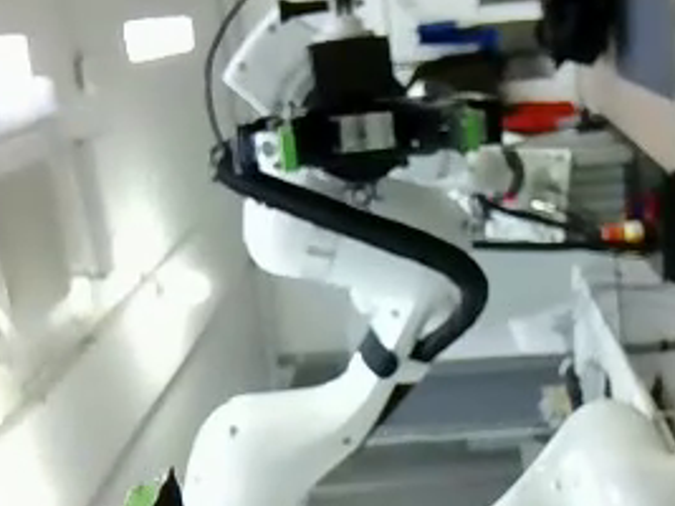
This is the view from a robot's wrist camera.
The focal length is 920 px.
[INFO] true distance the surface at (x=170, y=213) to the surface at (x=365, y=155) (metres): 3.6
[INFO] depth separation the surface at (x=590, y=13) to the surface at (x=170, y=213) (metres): 2.0
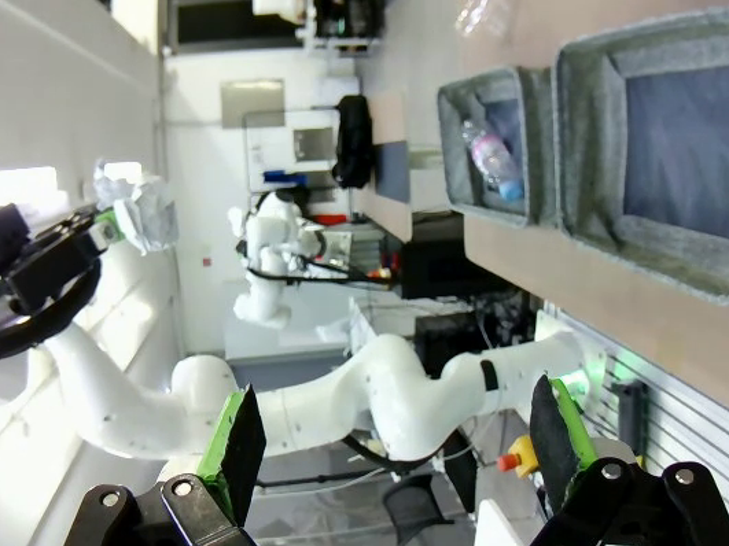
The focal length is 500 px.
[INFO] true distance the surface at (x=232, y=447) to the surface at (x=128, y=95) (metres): 4.5
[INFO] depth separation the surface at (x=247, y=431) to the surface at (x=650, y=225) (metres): 0.3
